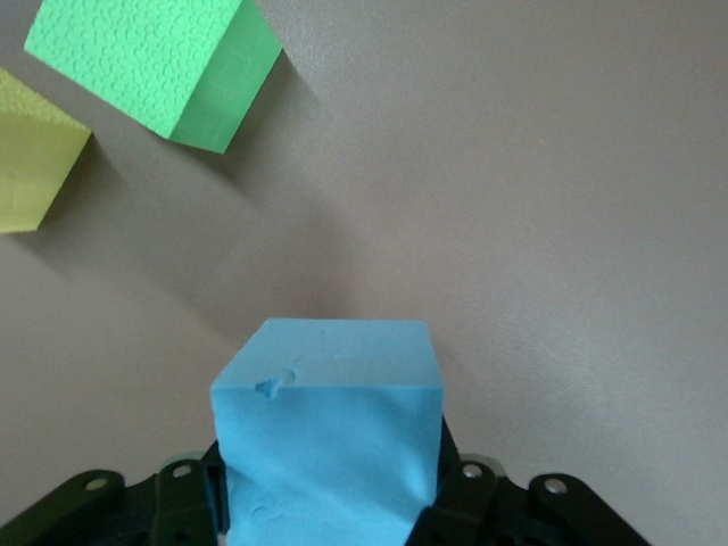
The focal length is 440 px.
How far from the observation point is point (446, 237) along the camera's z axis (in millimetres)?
229

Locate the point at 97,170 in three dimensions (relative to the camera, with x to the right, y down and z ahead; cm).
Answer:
(-13.9, -5.6, 22.5)

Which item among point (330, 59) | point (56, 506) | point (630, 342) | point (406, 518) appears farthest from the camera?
point (630, 342)

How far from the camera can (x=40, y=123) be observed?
0.627ft

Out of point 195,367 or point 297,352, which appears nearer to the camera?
point 297,352

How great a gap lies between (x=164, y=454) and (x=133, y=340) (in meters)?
0.070

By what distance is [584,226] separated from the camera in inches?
8.94

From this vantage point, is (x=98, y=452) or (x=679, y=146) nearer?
(x=679, y=146)

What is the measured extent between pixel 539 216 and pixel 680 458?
0.543 ft

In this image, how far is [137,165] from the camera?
0.225 m

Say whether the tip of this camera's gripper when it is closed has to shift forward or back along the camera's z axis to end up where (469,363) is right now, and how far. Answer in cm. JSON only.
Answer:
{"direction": "forward", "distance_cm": 7.7}

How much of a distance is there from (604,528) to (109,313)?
243 millimetres

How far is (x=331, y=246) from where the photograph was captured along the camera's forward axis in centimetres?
23.1

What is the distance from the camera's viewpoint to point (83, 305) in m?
0.238

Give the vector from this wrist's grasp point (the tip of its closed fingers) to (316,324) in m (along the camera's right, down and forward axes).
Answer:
(-0.009, -0.045, 0.001)

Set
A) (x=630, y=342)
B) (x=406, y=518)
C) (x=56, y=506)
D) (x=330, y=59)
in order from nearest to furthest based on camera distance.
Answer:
(x=56, y=506) → (x=406, y=518) → (x=330, y=59) → (x=630, y=342)

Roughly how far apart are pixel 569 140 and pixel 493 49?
5.8cm

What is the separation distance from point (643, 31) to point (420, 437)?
221mm

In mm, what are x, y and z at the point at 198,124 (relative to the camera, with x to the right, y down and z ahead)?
(-69, -63, 180)

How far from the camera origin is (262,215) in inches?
8.99

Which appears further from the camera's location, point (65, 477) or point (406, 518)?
point (65, 477)

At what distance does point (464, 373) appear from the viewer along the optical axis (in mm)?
243

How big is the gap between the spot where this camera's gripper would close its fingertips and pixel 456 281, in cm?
10.8

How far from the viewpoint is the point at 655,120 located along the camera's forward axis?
0.217 meters

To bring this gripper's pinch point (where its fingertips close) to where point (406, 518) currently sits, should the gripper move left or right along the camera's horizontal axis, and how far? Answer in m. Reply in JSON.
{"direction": "right", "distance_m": 0.021}

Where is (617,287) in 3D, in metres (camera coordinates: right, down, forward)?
(0.133, 0.005, 0.233)

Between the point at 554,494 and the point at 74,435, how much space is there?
26.4cm
